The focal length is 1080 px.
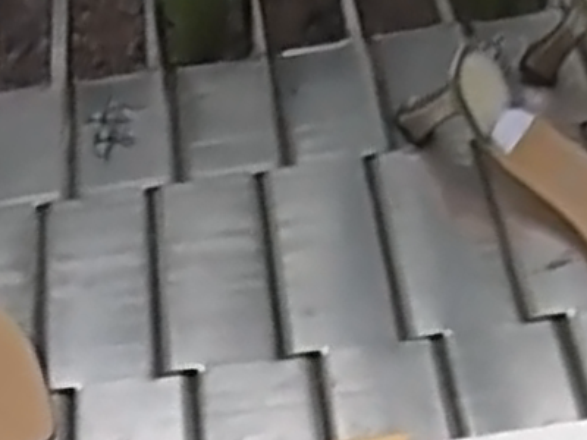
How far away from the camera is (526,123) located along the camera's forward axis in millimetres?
588

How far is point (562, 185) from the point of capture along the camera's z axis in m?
0.577

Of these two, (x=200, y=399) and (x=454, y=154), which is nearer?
(x=200, y=399)

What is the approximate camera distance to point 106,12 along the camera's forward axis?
1.005 m

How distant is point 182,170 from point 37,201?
3.40 inches

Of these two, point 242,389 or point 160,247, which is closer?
point 242,389

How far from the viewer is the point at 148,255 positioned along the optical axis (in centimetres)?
60.5

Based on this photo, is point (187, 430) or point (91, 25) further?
point (91, 25)

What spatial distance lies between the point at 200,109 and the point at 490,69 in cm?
18.7

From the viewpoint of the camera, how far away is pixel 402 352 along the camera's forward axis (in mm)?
566

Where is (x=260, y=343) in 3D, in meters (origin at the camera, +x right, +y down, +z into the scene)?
(-0.017, 0.065, 0.562)

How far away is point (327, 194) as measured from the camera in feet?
2.044

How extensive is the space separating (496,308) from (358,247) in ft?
0.317

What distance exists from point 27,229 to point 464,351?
26.2 centimetres

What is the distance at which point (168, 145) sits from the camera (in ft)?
2.132

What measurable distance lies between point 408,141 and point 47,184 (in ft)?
0.701

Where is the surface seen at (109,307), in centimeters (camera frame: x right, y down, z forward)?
(-10.0, 4.7, 58.4)

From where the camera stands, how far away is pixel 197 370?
1.819 ft

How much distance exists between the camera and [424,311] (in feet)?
2.054

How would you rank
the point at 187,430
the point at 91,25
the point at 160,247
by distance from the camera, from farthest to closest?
the point at 91,25 > the point at 160,247 > the point at 187,430

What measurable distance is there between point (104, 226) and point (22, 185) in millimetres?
59

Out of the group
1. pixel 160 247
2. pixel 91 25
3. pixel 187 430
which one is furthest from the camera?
pixel 91 25

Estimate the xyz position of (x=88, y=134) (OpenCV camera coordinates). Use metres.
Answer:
(-0.124, -0.052, 0.656)
